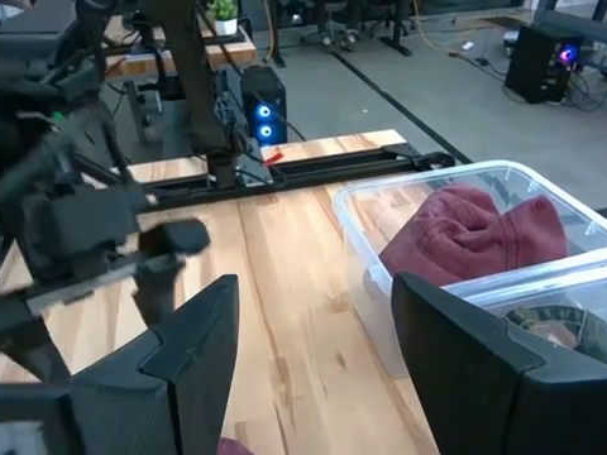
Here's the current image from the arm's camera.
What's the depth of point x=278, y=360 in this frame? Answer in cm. Roughly 47.3 centimetres.
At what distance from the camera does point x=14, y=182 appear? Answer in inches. Roughly 9.9 inches.
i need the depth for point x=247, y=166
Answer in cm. Roughly 74.6 centimetres.
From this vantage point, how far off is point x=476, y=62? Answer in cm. Roughly 407.6 centimetres.
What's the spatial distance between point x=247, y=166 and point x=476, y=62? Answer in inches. Roughly 160.2 inches.
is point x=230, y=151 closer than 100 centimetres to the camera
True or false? True.
